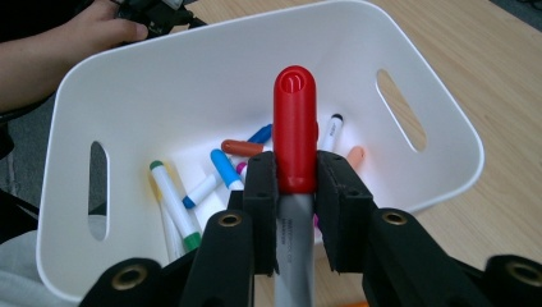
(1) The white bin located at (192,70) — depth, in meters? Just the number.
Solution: 0.259
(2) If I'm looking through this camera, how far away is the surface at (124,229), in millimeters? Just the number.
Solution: 232
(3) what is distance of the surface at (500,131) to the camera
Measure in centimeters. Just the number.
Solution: 32.8
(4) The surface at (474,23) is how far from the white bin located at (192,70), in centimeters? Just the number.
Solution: 42.7
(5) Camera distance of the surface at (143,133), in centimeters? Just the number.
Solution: 28.9
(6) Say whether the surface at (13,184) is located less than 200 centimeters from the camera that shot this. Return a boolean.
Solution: True
